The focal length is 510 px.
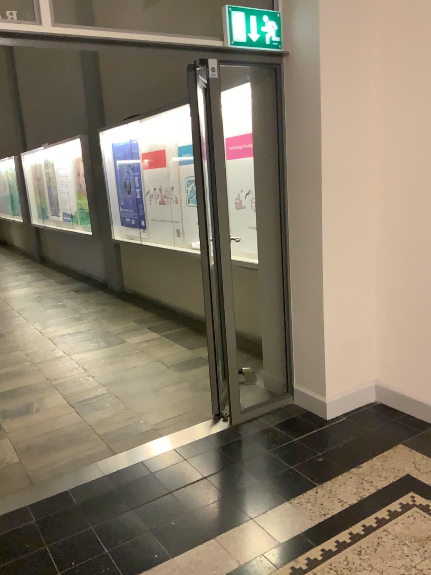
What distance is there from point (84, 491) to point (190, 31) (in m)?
4.06

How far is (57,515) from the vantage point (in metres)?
2.36

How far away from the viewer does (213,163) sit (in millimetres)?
2865

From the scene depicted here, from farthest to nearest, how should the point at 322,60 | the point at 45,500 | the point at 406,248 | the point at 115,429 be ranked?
the point at 115,429 → the point at 406,248 → the point at 322,60 → the point at 45,500

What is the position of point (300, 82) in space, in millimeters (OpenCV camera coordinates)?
(479, -1153, 2834)

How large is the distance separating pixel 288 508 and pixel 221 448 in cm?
63

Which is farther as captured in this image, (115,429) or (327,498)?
(115,429)

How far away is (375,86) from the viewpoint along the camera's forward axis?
9.60 ft

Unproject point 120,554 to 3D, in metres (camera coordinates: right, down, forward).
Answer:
(-0.39, 1.10, 2.10)

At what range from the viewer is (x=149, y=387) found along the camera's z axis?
3.76 m

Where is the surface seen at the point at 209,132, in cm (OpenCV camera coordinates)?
(-4, -87, 285)

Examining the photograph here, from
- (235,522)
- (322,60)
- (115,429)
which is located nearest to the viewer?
(235,522)

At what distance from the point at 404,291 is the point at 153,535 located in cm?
192

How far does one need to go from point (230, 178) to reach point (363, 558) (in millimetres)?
2979

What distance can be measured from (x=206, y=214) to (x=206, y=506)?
1534 millimetres

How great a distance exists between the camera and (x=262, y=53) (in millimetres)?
2829

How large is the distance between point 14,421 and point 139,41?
8.13ft

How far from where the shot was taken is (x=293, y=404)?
3342 mm

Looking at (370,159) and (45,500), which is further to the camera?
(370,159)

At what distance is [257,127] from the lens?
127 inches

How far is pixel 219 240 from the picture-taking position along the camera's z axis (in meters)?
2.89

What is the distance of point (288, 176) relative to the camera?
306cm
